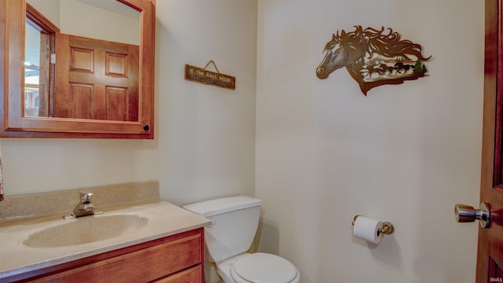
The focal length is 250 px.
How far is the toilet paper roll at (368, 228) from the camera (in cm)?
134.7
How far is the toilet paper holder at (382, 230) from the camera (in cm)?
134.2
